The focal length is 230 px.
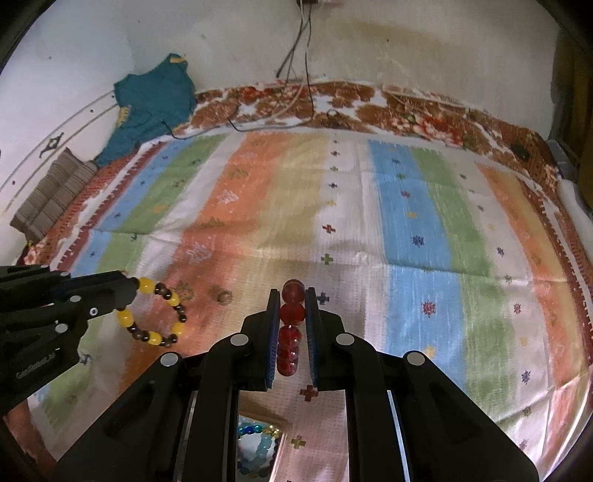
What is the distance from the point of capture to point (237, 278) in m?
0.300

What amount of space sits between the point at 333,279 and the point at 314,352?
0.706 ft

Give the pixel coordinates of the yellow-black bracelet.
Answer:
(155, 314)

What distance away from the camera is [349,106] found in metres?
0.647

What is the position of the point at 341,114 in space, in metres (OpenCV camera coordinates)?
(0.141, -0.397, 0.623)

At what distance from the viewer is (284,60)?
27.43 inches

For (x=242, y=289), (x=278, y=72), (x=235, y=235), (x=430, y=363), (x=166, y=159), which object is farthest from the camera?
(x=278, y=72)

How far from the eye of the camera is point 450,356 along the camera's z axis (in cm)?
20.8

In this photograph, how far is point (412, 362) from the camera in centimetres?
6.2

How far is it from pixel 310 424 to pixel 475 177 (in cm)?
63.1

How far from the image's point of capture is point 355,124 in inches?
23.34

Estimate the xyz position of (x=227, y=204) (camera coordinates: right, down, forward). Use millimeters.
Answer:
(-122, -67, 394)

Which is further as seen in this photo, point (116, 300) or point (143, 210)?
point (143, 210)

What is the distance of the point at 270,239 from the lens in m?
0.334

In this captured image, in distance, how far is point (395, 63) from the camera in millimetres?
603

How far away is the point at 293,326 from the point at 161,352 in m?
0.217

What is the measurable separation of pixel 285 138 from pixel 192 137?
311 millimetres

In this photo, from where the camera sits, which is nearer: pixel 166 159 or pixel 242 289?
pixel 242 289
